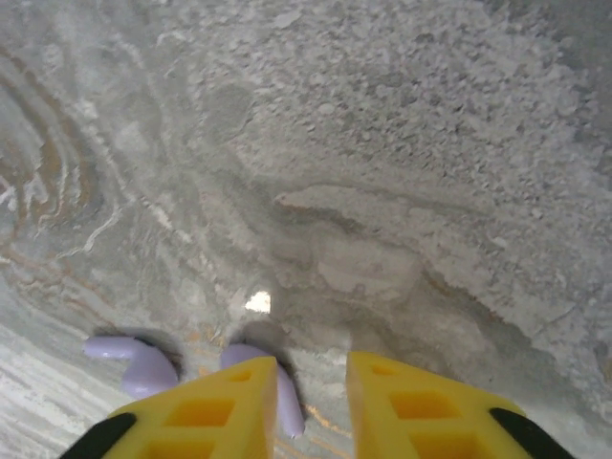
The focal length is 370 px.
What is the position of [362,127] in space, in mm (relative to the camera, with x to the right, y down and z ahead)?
(12, -23, 82)

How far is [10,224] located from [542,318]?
5.97 inches

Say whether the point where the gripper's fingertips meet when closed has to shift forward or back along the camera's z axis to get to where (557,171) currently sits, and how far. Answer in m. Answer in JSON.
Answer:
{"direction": "back", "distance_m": 0.018}

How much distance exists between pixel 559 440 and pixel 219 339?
0.303ft

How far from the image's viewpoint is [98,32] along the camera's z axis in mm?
91

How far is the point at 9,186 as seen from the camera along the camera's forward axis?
0.112m

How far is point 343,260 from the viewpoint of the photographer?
0.092m

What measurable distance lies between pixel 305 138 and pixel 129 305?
0.246 feet

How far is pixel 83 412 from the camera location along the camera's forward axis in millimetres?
133

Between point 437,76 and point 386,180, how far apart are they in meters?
0.023

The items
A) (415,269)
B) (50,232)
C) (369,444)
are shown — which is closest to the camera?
(369,444)

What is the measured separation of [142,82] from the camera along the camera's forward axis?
0.092 m

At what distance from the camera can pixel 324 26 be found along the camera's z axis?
0.257ft

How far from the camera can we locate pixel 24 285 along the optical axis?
0.122 m

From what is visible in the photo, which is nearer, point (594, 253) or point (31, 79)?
point (594, 253)

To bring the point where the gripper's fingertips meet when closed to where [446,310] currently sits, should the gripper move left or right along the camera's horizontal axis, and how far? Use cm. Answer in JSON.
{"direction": "right", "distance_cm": 3.2}

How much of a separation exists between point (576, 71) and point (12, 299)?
169mm

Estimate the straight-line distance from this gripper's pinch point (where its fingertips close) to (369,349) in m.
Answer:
0.016

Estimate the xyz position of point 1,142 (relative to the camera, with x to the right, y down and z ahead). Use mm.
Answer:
(-89, -26, 107)

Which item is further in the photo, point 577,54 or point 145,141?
point 145,141

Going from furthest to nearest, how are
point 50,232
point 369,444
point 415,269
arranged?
point 50,232
point 415,269
point 369,444

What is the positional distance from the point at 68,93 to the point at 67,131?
0.010 metres

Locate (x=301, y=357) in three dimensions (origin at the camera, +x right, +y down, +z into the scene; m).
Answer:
(-0.002, 0.035, 0.104)

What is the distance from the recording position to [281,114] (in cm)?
8.6

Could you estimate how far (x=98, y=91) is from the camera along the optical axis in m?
0.095

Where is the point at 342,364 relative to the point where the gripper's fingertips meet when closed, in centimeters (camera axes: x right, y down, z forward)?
(0.9, 0.1, 0.8)
